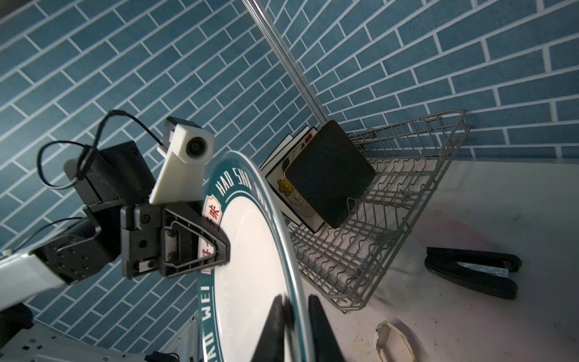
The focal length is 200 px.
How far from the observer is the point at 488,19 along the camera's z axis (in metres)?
0.30

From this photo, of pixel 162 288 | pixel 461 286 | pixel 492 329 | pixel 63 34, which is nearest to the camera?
pixel 492 329

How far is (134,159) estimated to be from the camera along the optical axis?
0.724 feet

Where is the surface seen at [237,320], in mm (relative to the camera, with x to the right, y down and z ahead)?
(-48, 109, 180)

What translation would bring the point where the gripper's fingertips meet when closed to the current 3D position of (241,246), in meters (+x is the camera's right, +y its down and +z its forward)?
(-0.043, -0.004, 0.075)

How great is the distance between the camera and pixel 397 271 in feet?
1.22

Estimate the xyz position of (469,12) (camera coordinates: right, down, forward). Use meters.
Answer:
(0.272, -0.251, 0.312)

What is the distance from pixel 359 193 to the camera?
1.795 feet

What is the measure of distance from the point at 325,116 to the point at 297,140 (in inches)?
10.52

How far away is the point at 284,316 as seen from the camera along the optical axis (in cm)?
8.7

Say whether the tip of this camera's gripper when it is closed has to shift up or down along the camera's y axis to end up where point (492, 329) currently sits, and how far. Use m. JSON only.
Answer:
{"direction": "down", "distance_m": 0.111}

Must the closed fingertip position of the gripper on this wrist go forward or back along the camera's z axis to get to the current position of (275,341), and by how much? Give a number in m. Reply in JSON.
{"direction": "back", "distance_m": 0.028}

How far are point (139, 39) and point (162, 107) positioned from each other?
168 mm

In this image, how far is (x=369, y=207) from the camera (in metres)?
0.53

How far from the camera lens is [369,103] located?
0.59 meters

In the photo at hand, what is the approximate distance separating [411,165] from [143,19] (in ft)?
2.65

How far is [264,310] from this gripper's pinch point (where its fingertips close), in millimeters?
67

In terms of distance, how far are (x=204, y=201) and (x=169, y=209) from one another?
29 mm

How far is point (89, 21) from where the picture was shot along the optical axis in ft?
1.67

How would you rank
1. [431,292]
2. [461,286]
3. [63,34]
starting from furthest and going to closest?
[63,34]
[431,292]
[461,286]

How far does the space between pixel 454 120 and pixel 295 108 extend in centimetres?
47.0

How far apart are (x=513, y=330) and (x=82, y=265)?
503 mm

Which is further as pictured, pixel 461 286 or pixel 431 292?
pixel 431 292

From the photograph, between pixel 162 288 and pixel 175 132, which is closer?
pixel 175 132

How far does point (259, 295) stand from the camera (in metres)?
0.15

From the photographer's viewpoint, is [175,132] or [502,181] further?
[502,181]

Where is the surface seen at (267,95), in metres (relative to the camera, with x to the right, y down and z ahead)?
(-0.085, -0.293, 0.697)
